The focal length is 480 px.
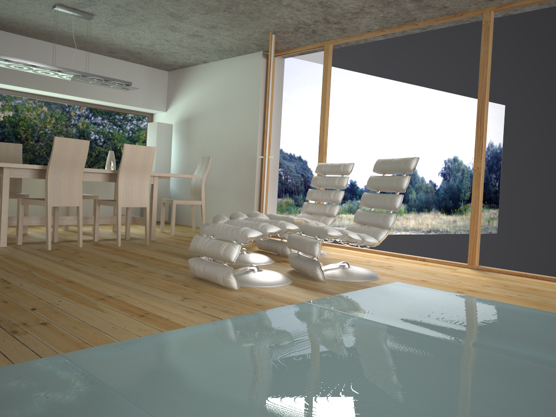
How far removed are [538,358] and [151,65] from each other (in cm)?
683

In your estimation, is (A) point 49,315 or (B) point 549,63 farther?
(B) point 549,63

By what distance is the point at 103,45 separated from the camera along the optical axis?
652cm

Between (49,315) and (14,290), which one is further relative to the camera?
(14,290)

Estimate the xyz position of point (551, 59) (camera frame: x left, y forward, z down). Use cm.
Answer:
(-235, 413, -115)

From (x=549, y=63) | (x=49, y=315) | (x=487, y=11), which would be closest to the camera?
(x=49, y=315)

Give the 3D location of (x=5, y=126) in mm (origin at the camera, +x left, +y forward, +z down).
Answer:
(3702, 6543, -922)

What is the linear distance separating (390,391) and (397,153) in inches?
147

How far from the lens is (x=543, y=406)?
160 centimetres

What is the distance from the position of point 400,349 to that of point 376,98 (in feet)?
12.1

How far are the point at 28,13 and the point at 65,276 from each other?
3.58m

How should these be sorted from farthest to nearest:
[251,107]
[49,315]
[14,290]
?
[251,107], [14,290], [49,315]

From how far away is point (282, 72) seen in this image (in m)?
6.65

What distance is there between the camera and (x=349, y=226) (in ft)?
13.4

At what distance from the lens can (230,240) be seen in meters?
3.24

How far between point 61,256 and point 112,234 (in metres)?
1.72

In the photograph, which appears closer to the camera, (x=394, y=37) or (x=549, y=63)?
(x=549, y=63)

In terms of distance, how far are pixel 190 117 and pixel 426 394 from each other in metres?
6.34

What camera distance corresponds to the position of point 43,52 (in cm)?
644

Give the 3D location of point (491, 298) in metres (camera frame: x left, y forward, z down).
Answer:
(-1.45, 3.27, 0.71)

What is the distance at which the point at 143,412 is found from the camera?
1.41 m

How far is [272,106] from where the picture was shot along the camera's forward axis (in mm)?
6474

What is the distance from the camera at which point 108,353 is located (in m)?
1.87
